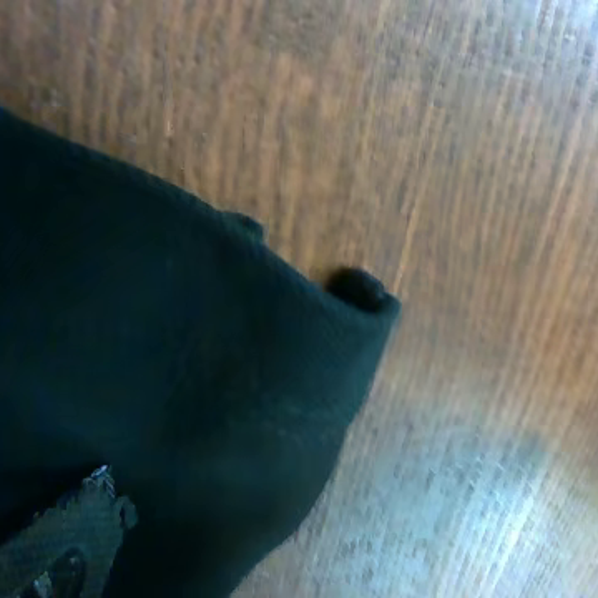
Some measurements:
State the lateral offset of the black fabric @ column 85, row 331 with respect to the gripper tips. left: 4.4cm
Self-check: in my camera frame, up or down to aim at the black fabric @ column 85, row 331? up
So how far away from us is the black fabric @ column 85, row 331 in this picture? about 8.4cm
